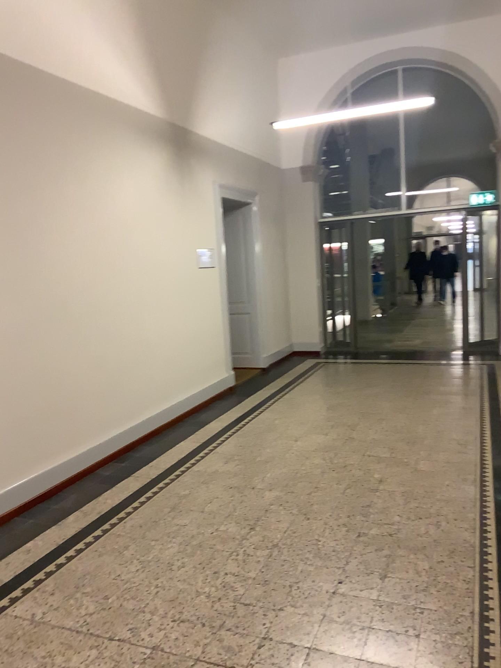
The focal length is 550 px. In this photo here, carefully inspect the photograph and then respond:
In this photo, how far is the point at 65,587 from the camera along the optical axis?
2.71 m

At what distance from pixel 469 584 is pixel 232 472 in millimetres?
1903

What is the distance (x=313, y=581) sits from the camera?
264cm

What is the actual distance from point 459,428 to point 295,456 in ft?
4.83

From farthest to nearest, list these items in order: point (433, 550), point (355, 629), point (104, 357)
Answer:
point (104, 357) > point (433, 550) > point (355, 629)

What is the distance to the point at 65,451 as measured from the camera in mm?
4055

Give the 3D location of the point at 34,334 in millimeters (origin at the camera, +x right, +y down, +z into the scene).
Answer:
(-1476, 50, 3793)

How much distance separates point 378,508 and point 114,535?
1.57 m

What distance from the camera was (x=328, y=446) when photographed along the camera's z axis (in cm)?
450

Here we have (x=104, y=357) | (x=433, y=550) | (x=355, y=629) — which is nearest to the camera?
(x=355, y=629)

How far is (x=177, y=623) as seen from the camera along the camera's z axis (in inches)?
94.3

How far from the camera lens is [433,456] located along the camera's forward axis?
13.5 ft

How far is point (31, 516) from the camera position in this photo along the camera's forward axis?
11.4 feet

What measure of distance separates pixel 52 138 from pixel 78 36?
0.93 m

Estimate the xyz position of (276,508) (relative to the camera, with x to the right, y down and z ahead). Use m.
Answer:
(0.17, 1.13, 3.44)

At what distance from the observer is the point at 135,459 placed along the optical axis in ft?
14.7

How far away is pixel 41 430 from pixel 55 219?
1.50m

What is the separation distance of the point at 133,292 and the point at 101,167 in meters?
1.08

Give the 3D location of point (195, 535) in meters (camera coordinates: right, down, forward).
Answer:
(-0.31, 1.19, 3.17)

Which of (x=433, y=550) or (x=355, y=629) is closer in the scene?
(x=355, y=629)

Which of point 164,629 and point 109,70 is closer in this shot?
point 164,629

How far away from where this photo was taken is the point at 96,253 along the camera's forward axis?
4.44 meters
